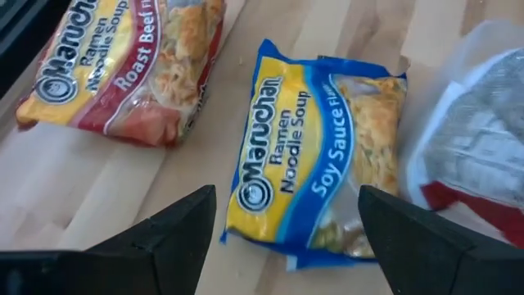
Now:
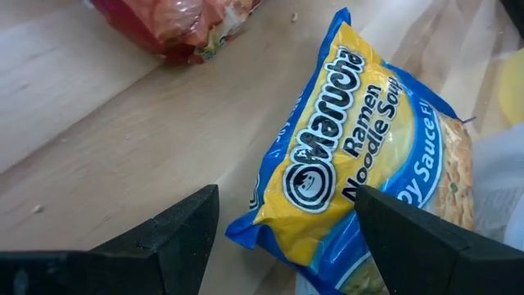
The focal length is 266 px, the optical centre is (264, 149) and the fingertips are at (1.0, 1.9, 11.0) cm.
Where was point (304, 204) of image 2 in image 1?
[255, 207]
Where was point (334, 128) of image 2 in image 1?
[262, 152]
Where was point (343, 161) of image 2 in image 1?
[271, 171]
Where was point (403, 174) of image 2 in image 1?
[321, 162]
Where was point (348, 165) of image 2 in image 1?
[276, 172]
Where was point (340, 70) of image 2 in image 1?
[260, 106]
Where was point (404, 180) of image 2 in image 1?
[323, 166]
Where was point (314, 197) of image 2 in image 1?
[260, 201]
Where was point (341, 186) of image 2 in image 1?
[276, 187]
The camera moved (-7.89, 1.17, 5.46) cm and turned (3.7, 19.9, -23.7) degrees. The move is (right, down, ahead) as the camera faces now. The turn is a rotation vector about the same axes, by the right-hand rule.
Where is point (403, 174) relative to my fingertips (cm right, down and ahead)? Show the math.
Match in image 1: (321, 162)
Lens distortion: small
Without the rotation = (321, 162) rotated by (-3.7, -19.9, 23.7) degrees = (217, 182)
Parallax in x = 217 - 403 = -186 px
Pixels from centre = 217 - 264 = -47 px
Depth = (focal length * move right - pixels from centre * move ahead) / parallax = (266 * (-7.89) - (-47) * 5.46) / (-186) = (-2098.74 - (-256.62)) / (-186) = -1842.12 / (-186) = 9.9 cm
Right of the camera = (x - centre x) * depth / focal length = (403 - 264) * 9.9 / 266 = 5.2 cm
Down from the camera = (y - centre y) * depth / focal length = (174 - 149) * 9.9 / 266 = 0.9 cm
Offset = (right, down, depth) - fingertips = (5.2, 0.9, 9.9) - (1.0, 1.9, 11.0) = (4.2, -1.0, -1.1) cm
Between the fingers? maybe
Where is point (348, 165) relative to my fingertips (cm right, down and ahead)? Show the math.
Match in image 1: (276, 172)
Lens distortion: small
Without the rotation = (276, 172) rotated by (-3.7, -19.9, 23.7) degrees = (169, 174)
Parallax in x = 169 - 348 = -179 px
Pixels from centre = 169 - 264 = -95 px
Depth = (focal length * move right - pixels from centre * move ahead) / parallax = (266 * (-7.89) - (-95) * 5.46) / (-179) = (-2098.74 - (-518.7)) / (-179) = -1580.04 / (-179) = 8.8 cm
Right of the camera = (x - centre x) * depth / focal length = (348 - 264) * 8.8 / 266 = 2.8 cm
Down from the camera = (y - centre y) * depth / focal length = (165 - 149) * 8.8 / 266 = 0.5 cm
Offset = (right, down, depth) - fingertips = (2.8, 0.5, 8.8) - (1.0, 1.9, 11.0) = (1.8, -1.4, -2.2) cm
Between the fingers? no
